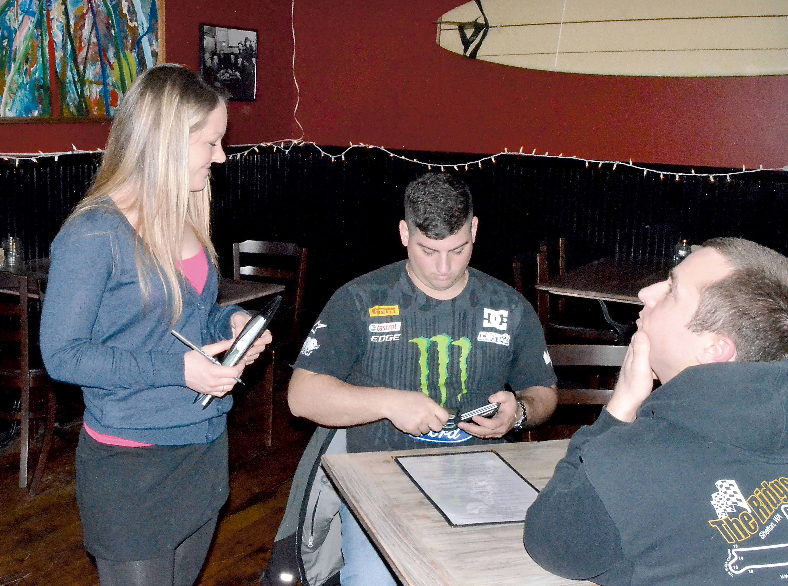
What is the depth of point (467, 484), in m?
1.57
